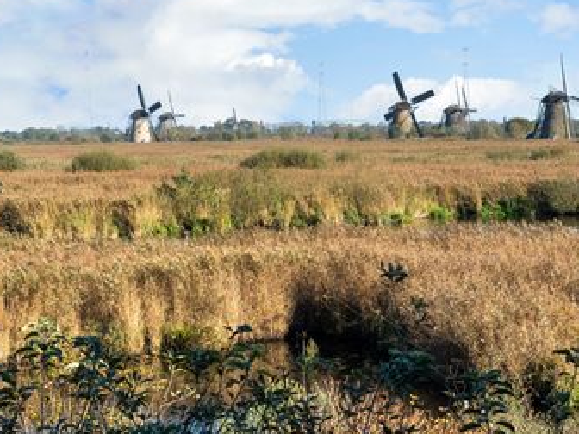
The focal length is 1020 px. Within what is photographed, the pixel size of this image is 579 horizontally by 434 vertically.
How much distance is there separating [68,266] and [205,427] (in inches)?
568

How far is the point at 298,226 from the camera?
32.7m

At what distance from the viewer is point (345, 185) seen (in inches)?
1477

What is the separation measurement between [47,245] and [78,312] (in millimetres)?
5655

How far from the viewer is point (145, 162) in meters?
58.0

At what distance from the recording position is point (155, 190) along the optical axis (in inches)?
1383

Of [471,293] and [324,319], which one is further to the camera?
[324,319]

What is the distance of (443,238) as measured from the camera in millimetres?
22332

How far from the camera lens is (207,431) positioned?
4.03 metres

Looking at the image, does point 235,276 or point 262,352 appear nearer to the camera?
point 262,352

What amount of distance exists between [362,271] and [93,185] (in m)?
22.1

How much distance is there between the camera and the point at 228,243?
2195 cm

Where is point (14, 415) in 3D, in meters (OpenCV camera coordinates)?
(-1.05, 0.76, 4.07)

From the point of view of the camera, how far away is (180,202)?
33.3m

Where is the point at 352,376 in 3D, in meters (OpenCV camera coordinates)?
(0.26, 0.64, 4.17)

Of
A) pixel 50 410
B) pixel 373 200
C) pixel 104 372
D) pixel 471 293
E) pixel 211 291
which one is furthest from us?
pixel 373 200

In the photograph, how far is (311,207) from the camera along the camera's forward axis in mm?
35511

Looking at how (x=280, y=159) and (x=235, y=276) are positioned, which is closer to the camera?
(x=235, y=276)

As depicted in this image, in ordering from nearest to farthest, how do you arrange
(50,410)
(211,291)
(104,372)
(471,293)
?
(104,372) < (50,410) < (471,293) < (211,291)

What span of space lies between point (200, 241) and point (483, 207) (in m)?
17.3

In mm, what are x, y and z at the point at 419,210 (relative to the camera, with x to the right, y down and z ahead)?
(4727, -213, 37059)

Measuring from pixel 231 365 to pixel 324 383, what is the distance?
743cm

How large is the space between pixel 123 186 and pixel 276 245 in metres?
18.0
